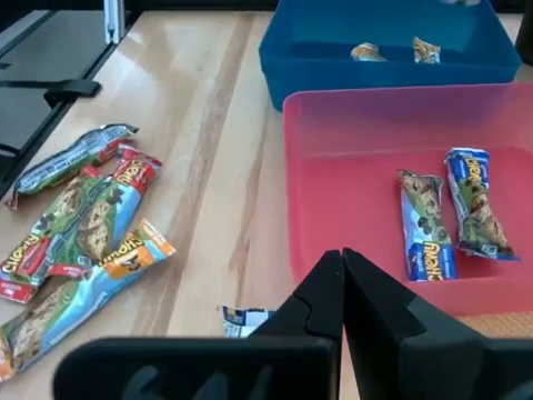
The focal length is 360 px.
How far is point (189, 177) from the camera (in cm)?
33.5
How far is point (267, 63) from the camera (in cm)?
35.2
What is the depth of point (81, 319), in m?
0.243
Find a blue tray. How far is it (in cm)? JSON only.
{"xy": [317, 29], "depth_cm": 48.3}
